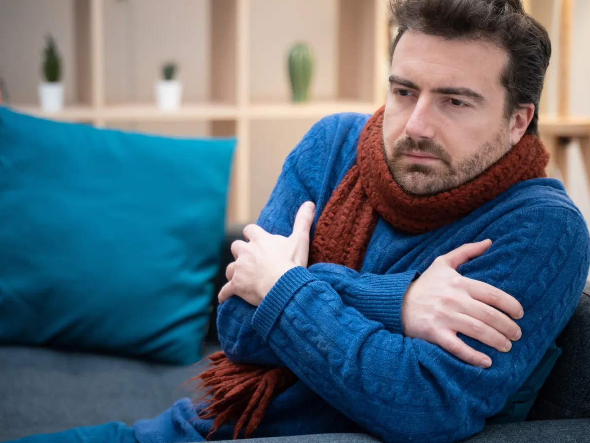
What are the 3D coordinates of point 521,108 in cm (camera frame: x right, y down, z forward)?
(36, -18, 131)

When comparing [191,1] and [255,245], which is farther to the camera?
[191,1]

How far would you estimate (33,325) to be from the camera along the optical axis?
186 centimetres

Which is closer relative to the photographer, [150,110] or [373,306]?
[373,306]

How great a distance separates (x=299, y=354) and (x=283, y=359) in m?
0.04

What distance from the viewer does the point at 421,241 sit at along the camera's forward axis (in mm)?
1345

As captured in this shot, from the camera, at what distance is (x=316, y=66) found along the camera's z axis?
3426 mm

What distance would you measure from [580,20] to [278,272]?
2.47 meters

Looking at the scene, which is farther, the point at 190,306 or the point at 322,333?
the point at 190,306

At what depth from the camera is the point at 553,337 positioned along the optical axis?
3.98 ft

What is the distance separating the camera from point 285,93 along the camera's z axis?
3.38 meters

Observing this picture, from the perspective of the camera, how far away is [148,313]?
1.86m

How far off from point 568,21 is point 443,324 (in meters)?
1.75

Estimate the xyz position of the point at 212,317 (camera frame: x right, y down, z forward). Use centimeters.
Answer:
(-20, 23, 205)

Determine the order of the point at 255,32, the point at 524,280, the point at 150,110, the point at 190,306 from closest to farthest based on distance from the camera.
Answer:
the point at 524,280 → the point at 190,306 → the point at 150,110 → the point at 255,32

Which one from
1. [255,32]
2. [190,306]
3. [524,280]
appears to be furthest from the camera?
[255,32]

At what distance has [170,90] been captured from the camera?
2.83 m

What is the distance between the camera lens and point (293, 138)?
3.45 m

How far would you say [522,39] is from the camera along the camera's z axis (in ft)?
4.14

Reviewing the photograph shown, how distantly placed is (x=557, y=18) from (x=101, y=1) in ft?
4.80

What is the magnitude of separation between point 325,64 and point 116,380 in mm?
2002

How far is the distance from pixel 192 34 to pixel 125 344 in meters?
1.70

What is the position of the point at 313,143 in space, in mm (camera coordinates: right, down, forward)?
(34, -141, 1520)
